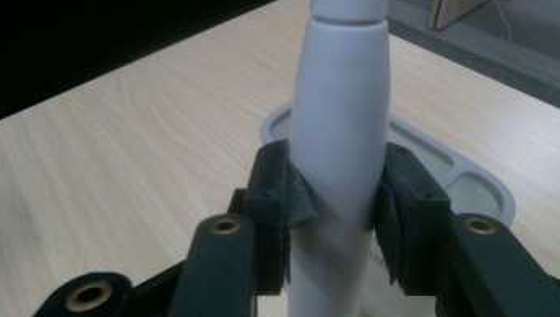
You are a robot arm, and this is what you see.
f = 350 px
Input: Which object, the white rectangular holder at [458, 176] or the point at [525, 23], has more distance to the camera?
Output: The point at [525, 23]
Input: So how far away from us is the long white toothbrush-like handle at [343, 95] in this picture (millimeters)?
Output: 78 mm
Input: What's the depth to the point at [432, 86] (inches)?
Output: 16.2 in
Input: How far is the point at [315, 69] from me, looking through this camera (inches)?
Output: 3.1 in
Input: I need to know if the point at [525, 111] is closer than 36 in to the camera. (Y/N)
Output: Y
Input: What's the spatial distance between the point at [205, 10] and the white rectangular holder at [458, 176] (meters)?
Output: 0.745 m
